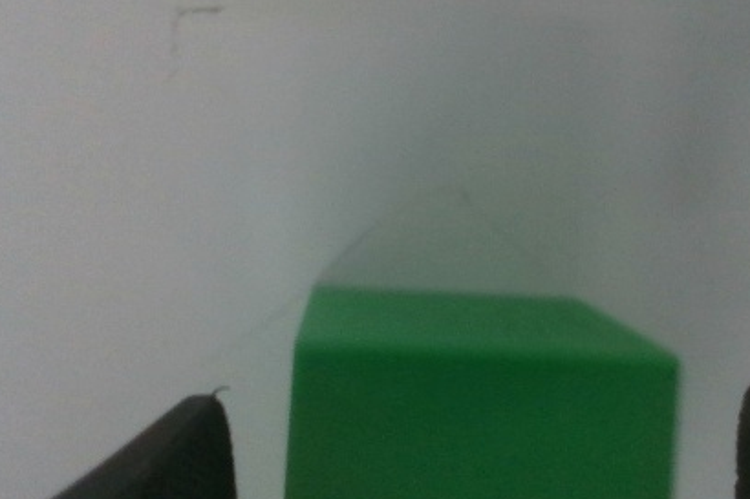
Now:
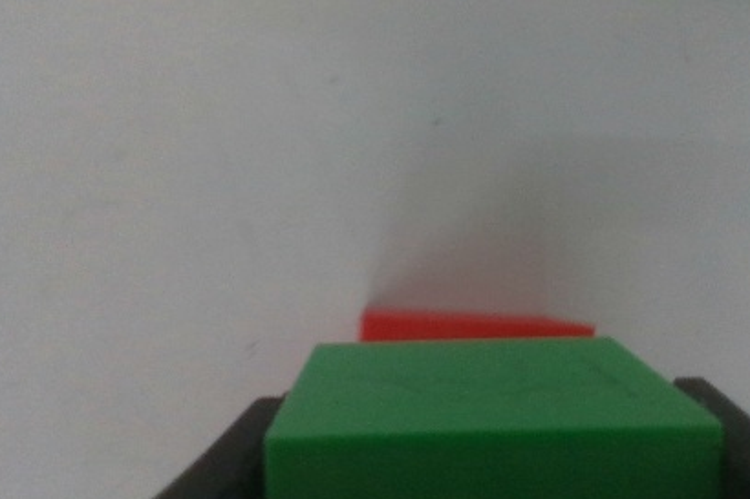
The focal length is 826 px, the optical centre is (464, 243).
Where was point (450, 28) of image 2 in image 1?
out of view
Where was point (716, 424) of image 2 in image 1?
on the gripper
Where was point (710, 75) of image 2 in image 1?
out of view
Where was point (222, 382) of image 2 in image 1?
out of view
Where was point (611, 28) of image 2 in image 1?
out of view
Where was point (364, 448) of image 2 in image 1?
moved
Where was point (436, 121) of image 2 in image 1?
out of view
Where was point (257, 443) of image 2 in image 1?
on the gripper
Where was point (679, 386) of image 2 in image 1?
on the gripper
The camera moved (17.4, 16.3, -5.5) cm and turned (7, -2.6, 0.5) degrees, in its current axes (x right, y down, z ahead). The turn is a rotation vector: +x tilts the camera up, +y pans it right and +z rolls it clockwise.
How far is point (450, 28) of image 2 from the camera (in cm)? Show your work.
In image 1: out of view, so can't triangulate
Estimated depth ≈ 22.2 cm
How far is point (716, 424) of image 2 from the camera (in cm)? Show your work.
In image 1: it moves with the camera, so can't triangulate
Estimated depth ≈ 9.9 cm
